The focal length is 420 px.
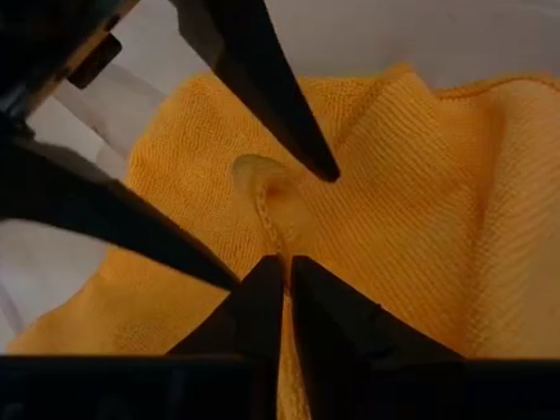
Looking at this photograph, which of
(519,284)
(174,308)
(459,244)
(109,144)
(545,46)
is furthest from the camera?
(109,144)

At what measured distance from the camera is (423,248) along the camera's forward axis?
0.128 metres

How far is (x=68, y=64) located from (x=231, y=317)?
0.288 feet

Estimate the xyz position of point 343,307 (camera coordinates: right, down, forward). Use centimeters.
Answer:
(1.1, 1.7, 7.5)

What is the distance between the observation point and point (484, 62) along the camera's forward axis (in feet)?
0.521

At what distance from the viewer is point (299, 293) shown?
0.092 meters

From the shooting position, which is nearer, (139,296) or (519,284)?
(519,284)

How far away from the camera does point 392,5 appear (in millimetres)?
184

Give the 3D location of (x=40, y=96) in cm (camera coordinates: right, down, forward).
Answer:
(-6.7, -3.2, 11.1)

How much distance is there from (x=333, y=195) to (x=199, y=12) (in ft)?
0.249

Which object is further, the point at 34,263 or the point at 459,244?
the point at 34,263

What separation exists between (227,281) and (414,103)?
0.082 m

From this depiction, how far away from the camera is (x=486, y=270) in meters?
0.104

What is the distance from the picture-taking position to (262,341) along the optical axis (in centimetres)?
6.3

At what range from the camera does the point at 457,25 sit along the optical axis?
16.7cm

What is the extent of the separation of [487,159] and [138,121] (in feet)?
0.650

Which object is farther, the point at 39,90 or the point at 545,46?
the point at 545,46

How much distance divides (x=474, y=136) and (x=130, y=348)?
15.4cm

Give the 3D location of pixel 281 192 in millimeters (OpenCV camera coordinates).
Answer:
(0, -7, 154)

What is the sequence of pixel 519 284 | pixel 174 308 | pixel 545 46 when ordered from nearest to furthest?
1. pixel 519 284
2. pixel 545 46
3. pixel 174 308

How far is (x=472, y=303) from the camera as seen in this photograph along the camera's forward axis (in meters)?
0.103

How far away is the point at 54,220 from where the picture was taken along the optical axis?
10.2cm

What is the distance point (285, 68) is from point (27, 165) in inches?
2.75
